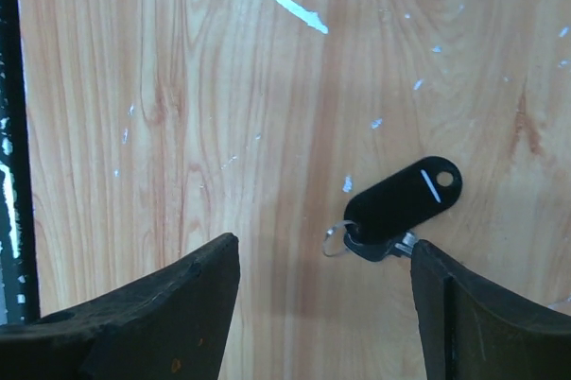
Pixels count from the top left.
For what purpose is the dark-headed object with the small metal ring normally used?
It is a key, which is normally used to open or secure a lock.
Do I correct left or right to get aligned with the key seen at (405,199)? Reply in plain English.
For the key seen at (405,199), it's right.
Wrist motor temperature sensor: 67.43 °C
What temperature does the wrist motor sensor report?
The wrist motor sensor reports a temperature of 67.43 °C.
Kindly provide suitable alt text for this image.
A key with a black tag rests on a wood-grain surface between two dark gripper fingers.
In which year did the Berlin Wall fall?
The Berlin Wall fell in 1989.
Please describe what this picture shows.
The picture shows a key with a black tag and a small metal ring lying on a wood-grain surface, with two dark gripper fingers visible at the bottom of the frame.
